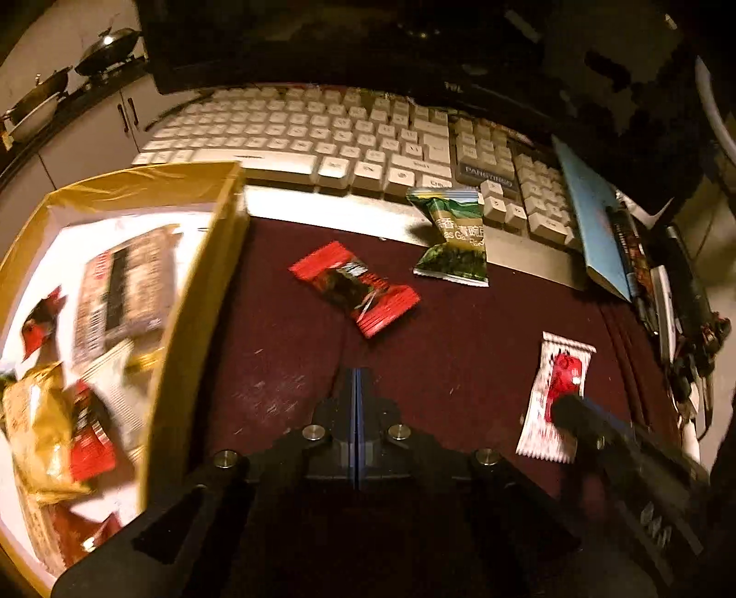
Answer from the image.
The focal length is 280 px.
whether the point at <235, 294> is farther from the viewer than the yellow-rimmed box @ <198, 295>
Yes or no? Don't guess: give 'null' if it isn't shown.

yes

Locate the white keyboard and estimate the distance from the camera (centimeters). Don't guess: give 'null' if it isn't shown.

<321, 138>, 19.3 centimetres

Point to a red snack packet, then give the depth in centimeters. Don't guess: give 'null' if it isn't shown.

<354, 287>, 14.8 centimetres

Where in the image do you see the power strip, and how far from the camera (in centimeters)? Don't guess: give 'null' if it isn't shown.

null

Could you tell me how far apart the point at <331, 195> and the point at <440, 69> really are?

17.5 centimetres

If I'm looking through this camera, how far away is the point at <370, 59>?

19.7 centimetres

Can you see the green snack packet? Yes or no?

yes

